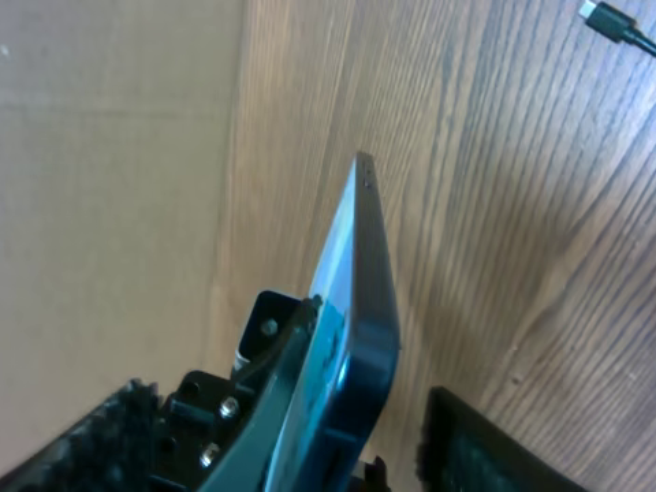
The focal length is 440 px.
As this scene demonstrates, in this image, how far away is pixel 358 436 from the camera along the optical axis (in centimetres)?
7.7

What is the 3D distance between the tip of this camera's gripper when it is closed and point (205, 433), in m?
0.092

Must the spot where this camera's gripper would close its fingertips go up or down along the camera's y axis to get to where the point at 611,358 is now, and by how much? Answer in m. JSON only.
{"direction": "down", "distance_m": 0.031}

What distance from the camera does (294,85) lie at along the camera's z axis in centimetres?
42.0

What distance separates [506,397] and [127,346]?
0.441 metres

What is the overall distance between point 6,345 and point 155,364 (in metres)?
0.190

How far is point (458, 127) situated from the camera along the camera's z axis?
0.311 m

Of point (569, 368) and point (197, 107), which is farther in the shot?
point (197, 107)

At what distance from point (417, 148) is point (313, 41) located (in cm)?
14.6

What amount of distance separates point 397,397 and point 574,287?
181mm

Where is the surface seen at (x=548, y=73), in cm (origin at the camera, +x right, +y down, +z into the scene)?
(12.8, -10.1, 26.6)

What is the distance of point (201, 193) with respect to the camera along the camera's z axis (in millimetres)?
521

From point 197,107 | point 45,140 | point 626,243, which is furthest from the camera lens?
point 197,107

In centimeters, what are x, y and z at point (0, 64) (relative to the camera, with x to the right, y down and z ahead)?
(-26.6, -14.7, 33.9)

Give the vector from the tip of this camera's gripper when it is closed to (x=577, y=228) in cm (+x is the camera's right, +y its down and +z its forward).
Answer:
(15.3, -4.5, 17.5)

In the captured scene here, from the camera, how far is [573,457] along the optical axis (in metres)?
0.293

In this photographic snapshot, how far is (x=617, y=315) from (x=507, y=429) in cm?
11.5

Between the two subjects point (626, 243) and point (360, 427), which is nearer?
point (360, 427)

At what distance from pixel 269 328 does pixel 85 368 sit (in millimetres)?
414

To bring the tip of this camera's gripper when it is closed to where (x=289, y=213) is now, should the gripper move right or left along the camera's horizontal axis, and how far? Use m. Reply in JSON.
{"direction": "left", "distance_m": 0.034}

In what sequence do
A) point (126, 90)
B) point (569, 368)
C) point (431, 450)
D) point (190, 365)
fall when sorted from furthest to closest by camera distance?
point (190, 365), point (126, 90), point (569, 368), point (431, 450)

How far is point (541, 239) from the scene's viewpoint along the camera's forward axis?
285mm

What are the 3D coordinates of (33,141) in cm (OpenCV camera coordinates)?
(-26.4, -9.4, 37.8)

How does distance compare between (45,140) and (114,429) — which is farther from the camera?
(45,140)

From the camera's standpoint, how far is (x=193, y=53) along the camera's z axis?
17.42 inches

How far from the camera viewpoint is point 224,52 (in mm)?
464

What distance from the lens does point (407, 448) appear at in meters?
0.393
